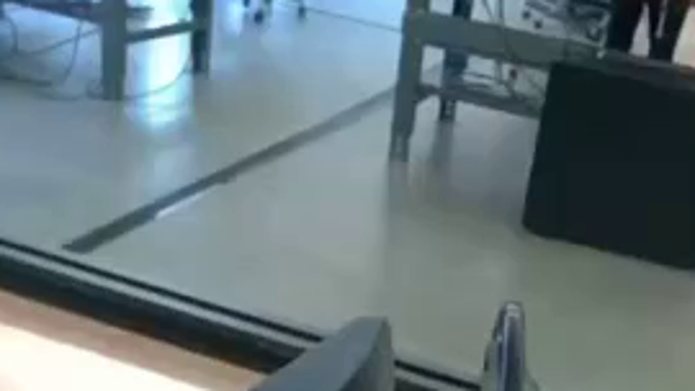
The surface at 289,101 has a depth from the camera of 3.00m.
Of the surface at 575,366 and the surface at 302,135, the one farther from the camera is the surface at 302,135.
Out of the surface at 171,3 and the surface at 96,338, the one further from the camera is the surface at 171,3.
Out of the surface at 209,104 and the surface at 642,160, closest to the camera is the surface at 642,160.
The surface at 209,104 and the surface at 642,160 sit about 1.46m from each other.
